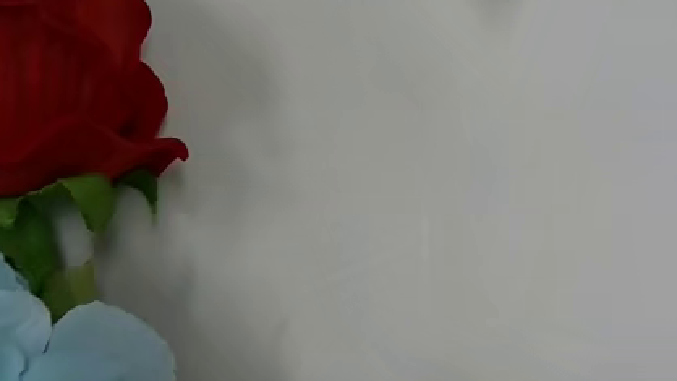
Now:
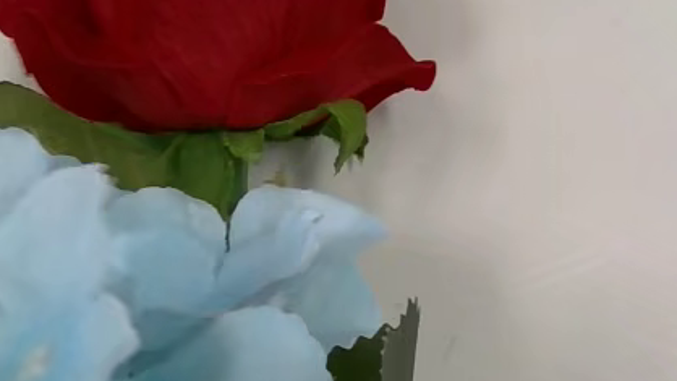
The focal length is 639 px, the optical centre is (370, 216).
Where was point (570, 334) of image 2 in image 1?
[386, 312]
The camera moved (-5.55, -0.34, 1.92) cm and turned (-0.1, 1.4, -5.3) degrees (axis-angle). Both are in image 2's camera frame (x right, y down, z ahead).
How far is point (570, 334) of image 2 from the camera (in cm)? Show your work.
Same point in image 1: (386, 312)
Lens distortion: small
Corrected for the turn = (386, 312) rotated by (0.1, -1.4, 5.3) degrees = (362, 311)
Disparity in x = 362 - 570 = -208 px
Pixels from centre = 362 - 370 = -8 px
Depth = (focal length * move right - pixels from centre * move ahead) / disparity = (639 * (-5.55) - (-8) * 1.92) / (-208) = (-3546.45 - (-15.36)) / (-208) = -3531.09 / (-208) = 17.0 cm
